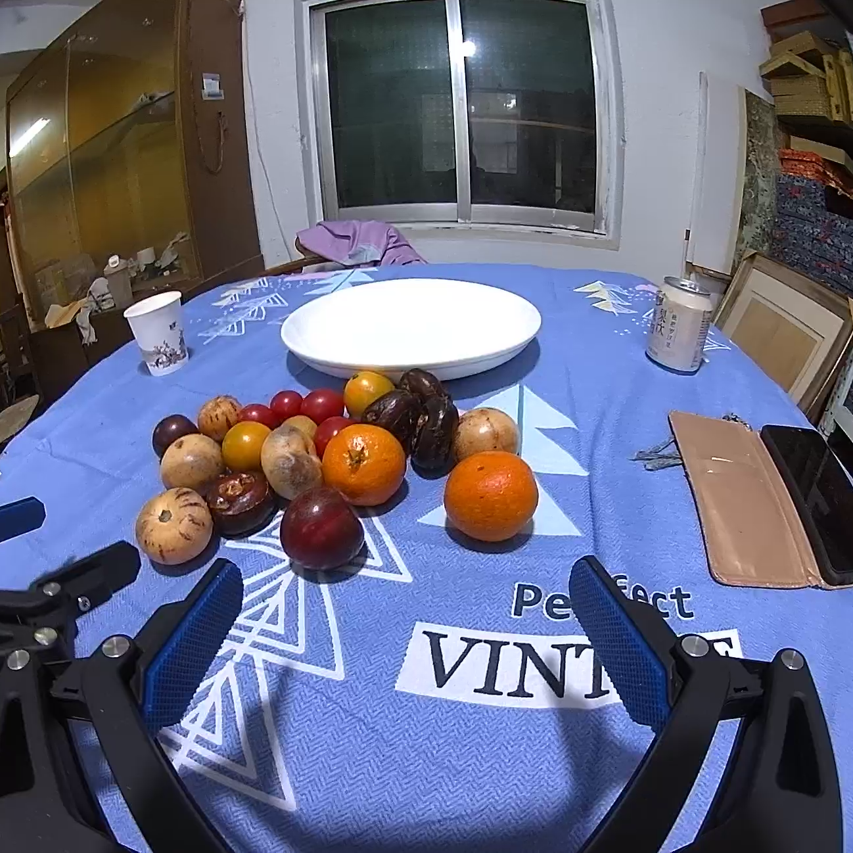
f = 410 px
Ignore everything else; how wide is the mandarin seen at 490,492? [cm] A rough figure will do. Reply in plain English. Around 5cm, I'd say.
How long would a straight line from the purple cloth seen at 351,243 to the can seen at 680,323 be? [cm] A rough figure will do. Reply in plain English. 106cm or so.
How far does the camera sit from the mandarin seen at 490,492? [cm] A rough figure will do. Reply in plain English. Somewhere near 18cm.
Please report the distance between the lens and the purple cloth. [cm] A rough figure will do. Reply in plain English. The camera is 113cm from the purple cloth.
